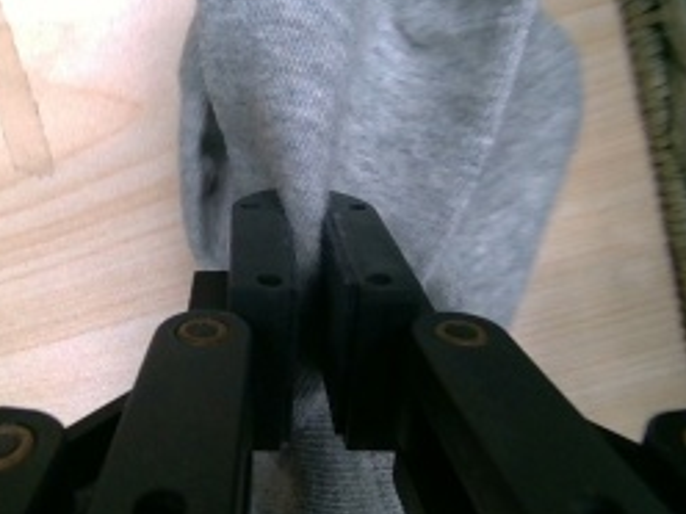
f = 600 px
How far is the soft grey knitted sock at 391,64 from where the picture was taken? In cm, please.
It's 12.6 centimetres away.
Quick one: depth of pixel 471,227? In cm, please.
I'd say 12.9 centimetres.
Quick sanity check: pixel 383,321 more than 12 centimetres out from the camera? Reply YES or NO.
NO
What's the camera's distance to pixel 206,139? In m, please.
It's 0.124 metres away.
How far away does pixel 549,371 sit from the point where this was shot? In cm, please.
15.5 centimetres.
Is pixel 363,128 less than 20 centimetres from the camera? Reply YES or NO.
YES
